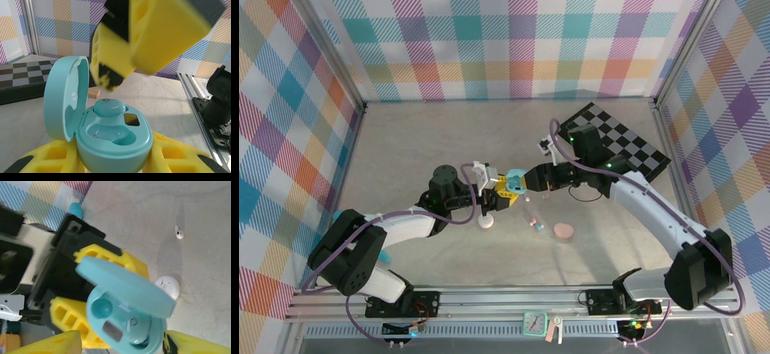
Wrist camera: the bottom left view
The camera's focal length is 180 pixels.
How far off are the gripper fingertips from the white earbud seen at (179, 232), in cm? 27.2 cm
